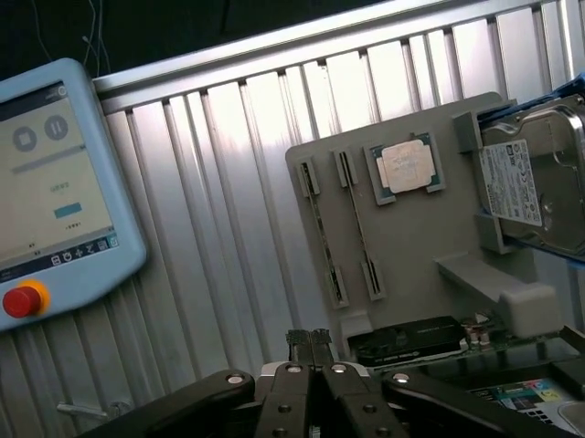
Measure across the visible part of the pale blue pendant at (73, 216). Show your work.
True span ~ 23.8 cm
Opposite edges: (73, 59), (73, 308)
Span in the image = 308 - 59 = 249 px
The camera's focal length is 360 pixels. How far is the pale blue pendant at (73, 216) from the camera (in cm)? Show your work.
Distance from the camera = focal length * true span / span in the image = 360 * 23.8 / 249 = 34.4 cm
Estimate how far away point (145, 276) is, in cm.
38.0
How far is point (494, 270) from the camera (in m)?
0.29
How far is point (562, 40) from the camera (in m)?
0.33
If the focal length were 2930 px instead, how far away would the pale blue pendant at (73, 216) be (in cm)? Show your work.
Distance from the camera = focal length * true span / span in the image = 2930 * 23.8 / 249 = 280.1 cm
